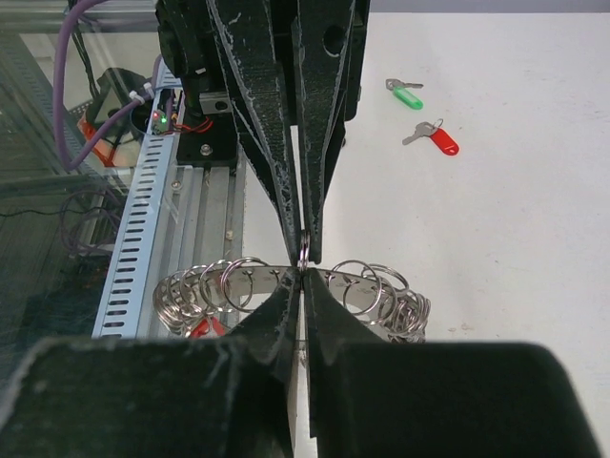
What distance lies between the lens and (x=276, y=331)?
8.4 centimetres

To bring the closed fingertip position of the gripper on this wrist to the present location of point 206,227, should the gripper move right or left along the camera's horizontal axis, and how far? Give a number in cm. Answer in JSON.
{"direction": "left", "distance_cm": 10.2}

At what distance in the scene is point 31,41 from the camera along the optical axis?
684 mm

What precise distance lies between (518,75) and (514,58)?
0.043 meters

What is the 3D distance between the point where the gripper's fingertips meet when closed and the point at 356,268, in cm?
21.6

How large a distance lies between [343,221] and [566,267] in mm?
227

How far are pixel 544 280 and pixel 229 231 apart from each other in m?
0.317

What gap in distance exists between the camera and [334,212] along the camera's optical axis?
0.396 meters

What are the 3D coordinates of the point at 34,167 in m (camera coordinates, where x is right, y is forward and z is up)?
(-0.611, 0.826, 0.144)

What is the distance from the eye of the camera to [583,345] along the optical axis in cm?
32.4

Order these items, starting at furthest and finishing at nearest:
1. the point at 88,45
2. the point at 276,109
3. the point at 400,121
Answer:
the point at 88,45, the point at 400,121, the point at 276,109

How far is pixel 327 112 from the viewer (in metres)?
0.131

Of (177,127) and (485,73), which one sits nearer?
(177,127)

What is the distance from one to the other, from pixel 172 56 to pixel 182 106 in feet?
0.368

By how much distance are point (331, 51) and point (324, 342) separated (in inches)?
3.86

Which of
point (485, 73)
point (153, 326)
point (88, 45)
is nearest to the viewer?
point (153, 326)

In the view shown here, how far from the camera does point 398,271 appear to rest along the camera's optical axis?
359mm

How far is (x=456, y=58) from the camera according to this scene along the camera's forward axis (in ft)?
1.843

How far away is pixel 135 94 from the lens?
480 millimetres

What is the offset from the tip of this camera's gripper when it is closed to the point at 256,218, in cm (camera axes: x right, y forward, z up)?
(-5.0, 23.9, 3.1)

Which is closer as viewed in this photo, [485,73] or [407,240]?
[407,240]

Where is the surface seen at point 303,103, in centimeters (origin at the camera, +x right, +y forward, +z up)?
(-0.1, 13.0, 4.5)

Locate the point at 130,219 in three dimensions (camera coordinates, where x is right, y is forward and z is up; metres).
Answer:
(-0.184, 0.386, 0.012)

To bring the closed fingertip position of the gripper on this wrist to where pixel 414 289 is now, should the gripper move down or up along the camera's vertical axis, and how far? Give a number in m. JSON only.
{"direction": "down", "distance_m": 0.037}

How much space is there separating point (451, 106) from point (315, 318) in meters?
0.489

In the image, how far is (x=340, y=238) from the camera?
14.92 inches

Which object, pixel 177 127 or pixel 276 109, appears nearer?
pixel 276 109
